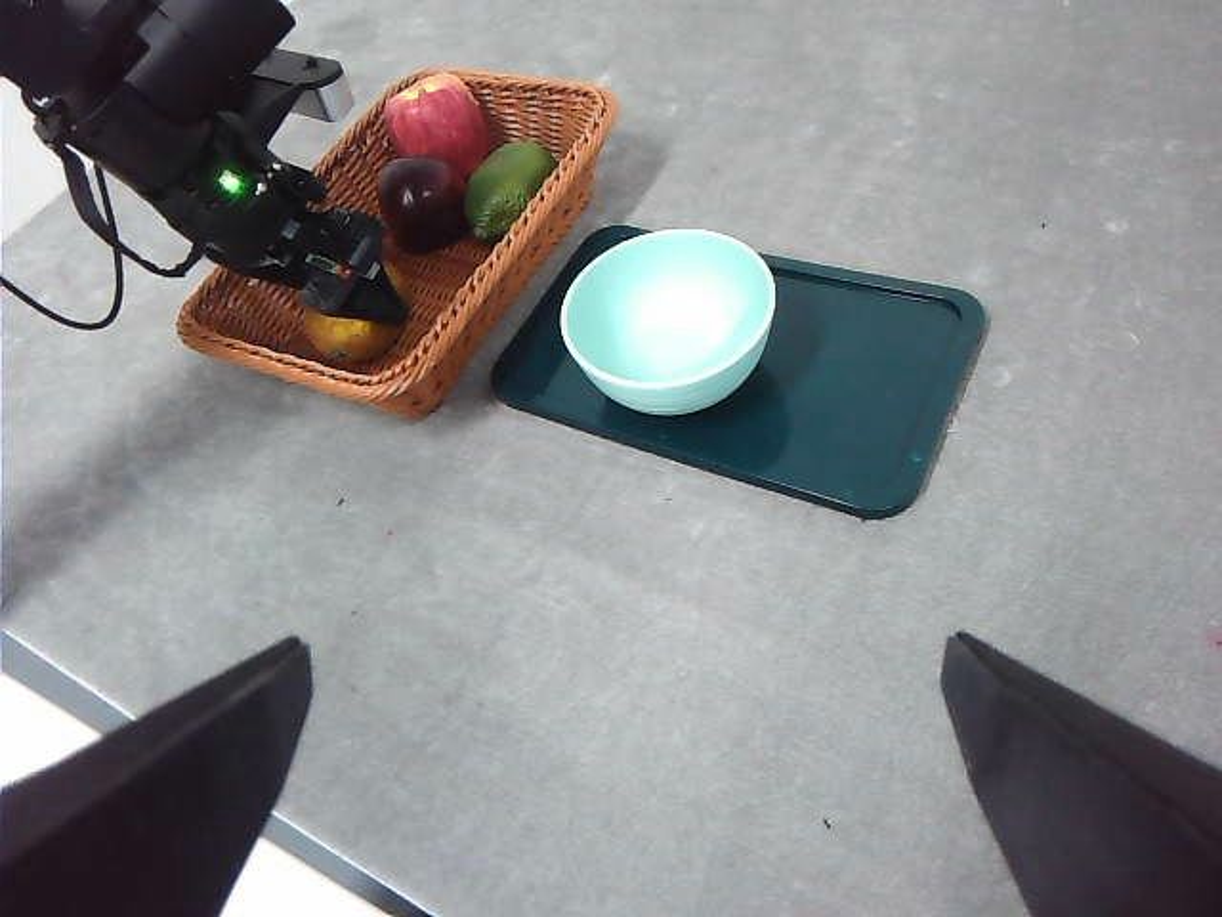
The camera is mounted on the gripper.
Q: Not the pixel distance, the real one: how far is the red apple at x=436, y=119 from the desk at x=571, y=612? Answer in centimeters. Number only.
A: 36.5
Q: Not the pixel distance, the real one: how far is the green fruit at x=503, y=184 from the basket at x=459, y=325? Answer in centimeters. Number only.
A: 12.2
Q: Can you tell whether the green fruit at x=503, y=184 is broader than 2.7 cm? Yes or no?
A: yes
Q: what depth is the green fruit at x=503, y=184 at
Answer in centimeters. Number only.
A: 56.3
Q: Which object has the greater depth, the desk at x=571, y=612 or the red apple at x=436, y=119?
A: red apple
